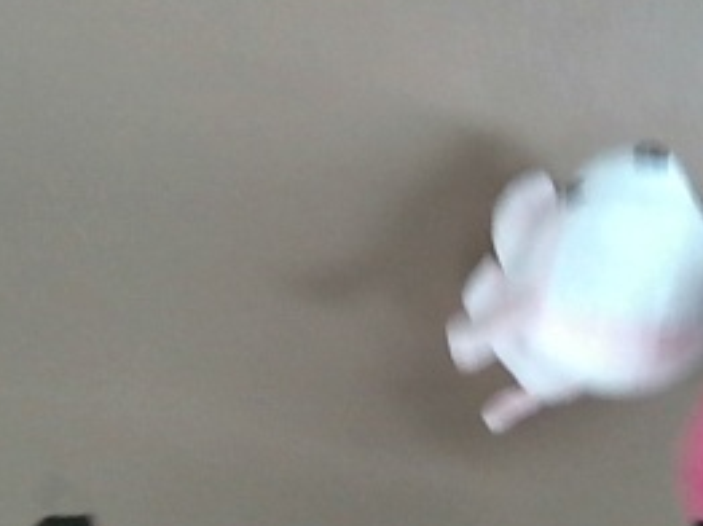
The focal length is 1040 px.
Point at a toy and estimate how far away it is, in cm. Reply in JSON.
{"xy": [602, 299], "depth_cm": 49.4}
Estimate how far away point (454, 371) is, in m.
0.606
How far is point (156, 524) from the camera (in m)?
0.583
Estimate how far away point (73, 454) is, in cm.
56.6
